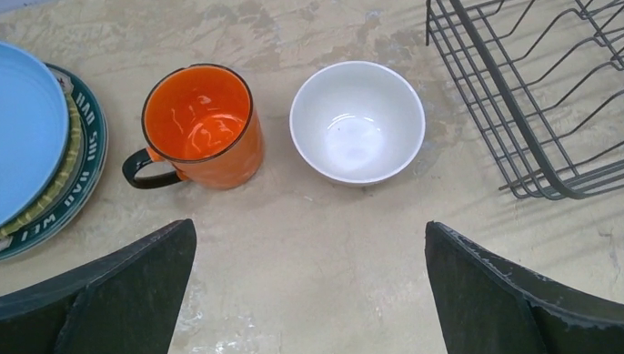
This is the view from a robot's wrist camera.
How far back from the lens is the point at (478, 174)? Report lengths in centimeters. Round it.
38 centimeters.

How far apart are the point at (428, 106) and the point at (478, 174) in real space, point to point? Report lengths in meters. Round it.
0.09 meters.

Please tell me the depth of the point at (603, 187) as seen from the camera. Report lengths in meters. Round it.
0.37 meters.

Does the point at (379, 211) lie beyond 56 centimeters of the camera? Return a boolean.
False

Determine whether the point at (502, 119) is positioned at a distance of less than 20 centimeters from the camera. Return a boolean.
False

